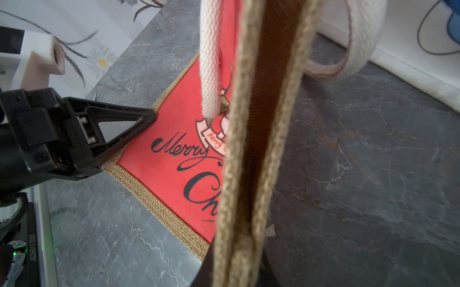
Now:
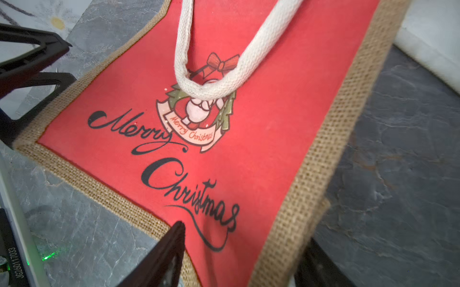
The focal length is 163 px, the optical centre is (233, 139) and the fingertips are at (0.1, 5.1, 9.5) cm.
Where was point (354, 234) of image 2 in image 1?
[320, 203]
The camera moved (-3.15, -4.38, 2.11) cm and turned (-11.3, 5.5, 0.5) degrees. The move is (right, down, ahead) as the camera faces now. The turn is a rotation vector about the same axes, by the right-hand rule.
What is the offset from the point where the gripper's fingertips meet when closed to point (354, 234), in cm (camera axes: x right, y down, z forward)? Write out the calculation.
Match in image 1: (320, 203)
Lens distortion: small
Without the rotation = (320, 203) rotated by (11.3, -5.5, -0.5) degrees = (297, 166)
Disparity in y = 166 - 234 = -68 px
Pixels from centre = 166 - 139 = 27 px
Depth = (focal length * move down - pixels from centre * move ahead) / disparity = (163 * (-4.38) - 27 * 2.11) / (-68) = (-713.94 - 56.97) / (-68) = -770.91 / (-68) = 11.3 cm
Right of the camera: about 8.4 cm
Down from the camera: about 6.2 cm
Offset = (right, down, depth) - fingertips = (8.4, 6.2, 11.3) - (0.1, 5.1, 9.5) = (8.3, 1.1, 1.8) cm
Between the fingers? no
